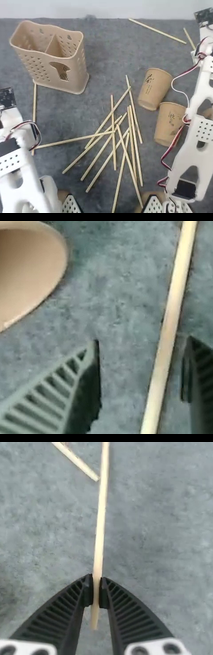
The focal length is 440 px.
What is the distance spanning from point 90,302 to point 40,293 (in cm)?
1.8

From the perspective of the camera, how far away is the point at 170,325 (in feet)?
0.488

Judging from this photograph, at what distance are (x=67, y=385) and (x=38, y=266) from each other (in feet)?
0.186

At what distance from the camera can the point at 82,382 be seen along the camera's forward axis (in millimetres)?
109

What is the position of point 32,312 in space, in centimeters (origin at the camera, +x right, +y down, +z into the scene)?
(-2.6, -0.5, 15.6)

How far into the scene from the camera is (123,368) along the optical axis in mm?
154

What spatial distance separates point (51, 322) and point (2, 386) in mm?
27

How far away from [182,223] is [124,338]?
1.76 inches

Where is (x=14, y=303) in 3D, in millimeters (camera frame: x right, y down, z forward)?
(-32, -8, 156)

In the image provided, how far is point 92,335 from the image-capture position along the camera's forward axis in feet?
0.506

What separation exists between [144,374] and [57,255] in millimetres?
50

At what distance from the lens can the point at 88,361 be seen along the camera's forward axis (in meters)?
0.117

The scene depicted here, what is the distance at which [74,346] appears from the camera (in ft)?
0.507

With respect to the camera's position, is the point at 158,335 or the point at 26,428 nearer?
the point at 26,428

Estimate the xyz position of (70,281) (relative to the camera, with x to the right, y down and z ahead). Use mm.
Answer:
(-13, -16, 154)

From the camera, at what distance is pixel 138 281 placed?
15.2 cm

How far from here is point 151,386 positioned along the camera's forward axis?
151 millimetres

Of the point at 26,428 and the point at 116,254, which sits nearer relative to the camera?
the point at 26,428

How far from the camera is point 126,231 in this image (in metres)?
0.151

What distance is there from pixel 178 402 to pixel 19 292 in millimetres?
66
